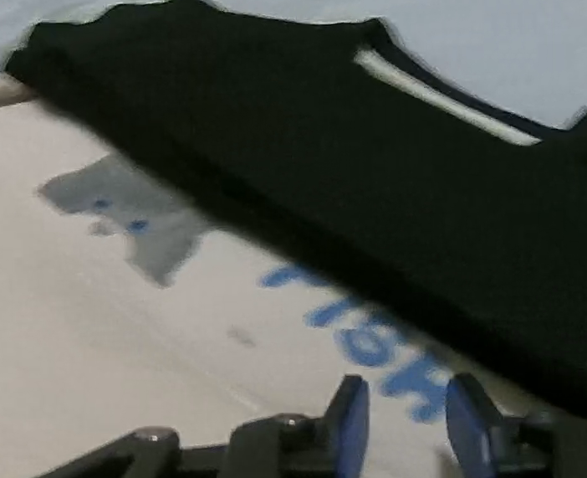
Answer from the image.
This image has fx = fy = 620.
Between pixel 556,132 and pixel 111,186, the one that comes first in depth is pixel 111,186.
Pixel 185,271 appears at a camera distance of 21.3 cm.
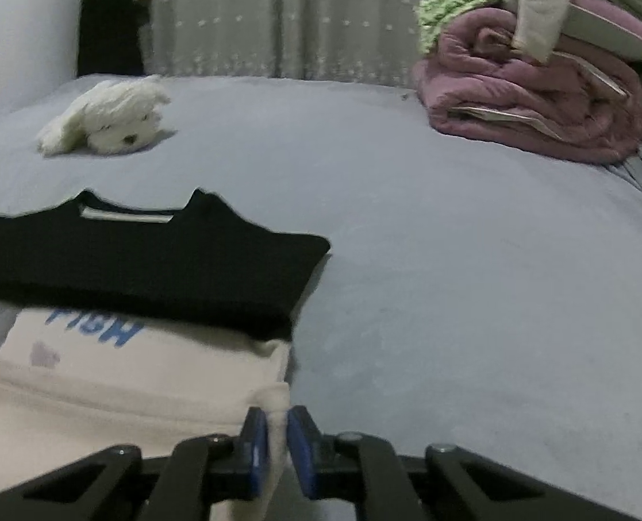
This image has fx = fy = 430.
Between pixel 221,3 and pixel 335,470, the one that comes first in depth is pixel 335,470.
Pixel 86,16 appears at a camera distance of 199.4 cm.
